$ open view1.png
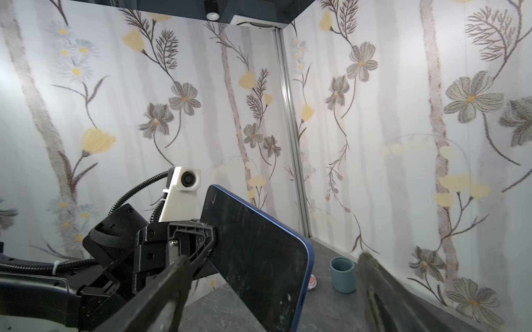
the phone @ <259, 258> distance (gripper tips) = 6 cm
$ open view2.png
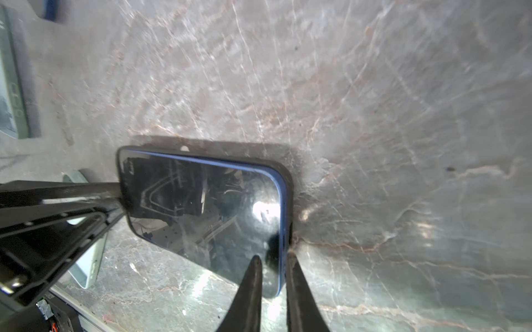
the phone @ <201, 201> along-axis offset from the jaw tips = 3 cm
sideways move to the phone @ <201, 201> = left 4 cm
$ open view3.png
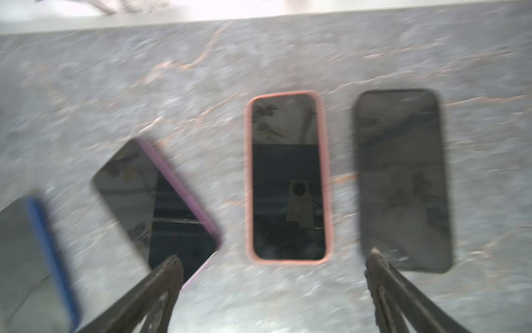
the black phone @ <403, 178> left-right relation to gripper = right
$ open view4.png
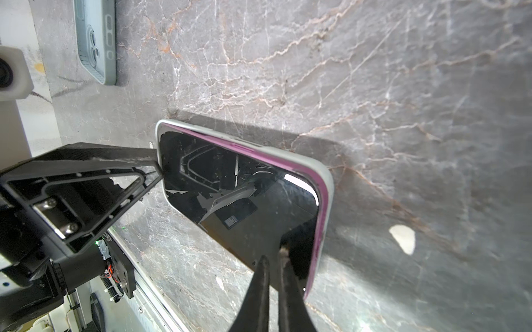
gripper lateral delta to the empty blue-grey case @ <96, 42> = left 20 cm
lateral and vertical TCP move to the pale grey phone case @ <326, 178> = right 3 cm, up 4 cm
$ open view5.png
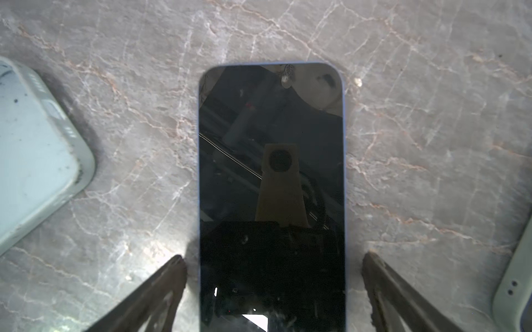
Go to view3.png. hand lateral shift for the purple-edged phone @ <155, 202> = left 12 cm
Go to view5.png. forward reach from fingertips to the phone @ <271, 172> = 2 cm
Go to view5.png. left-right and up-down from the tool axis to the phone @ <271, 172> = right 0 cm, up 4 cm
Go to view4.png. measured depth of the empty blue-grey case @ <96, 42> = 22 cm
